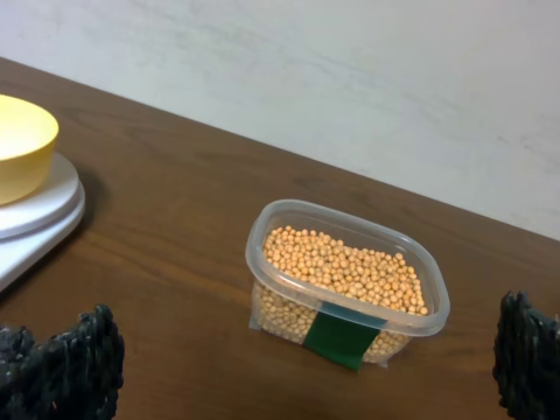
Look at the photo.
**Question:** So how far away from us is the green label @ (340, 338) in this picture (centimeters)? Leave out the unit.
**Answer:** 28.1

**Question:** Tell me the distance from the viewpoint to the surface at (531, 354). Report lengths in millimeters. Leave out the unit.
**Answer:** 80

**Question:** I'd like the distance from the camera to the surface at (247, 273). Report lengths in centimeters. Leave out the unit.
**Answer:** 35.4

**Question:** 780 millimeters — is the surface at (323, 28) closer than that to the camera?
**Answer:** yes

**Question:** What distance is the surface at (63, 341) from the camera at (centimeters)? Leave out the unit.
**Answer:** 8.0

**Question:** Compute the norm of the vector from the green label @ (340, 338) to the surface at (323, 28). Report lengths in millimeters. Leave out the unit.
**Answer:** 430

